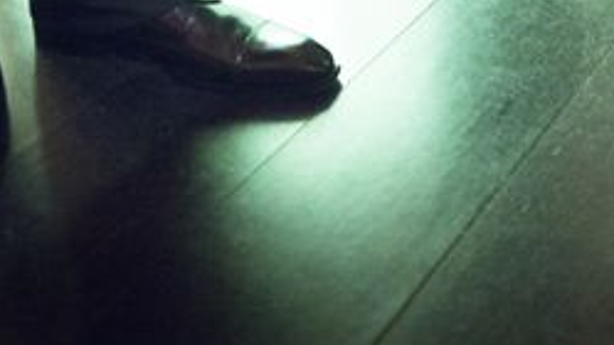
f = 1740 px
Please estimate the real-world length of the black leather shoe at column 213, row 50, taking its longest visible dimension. 0.28m
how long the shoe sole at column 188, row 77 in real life 0.28m
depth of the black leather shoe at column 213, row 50 1.60m
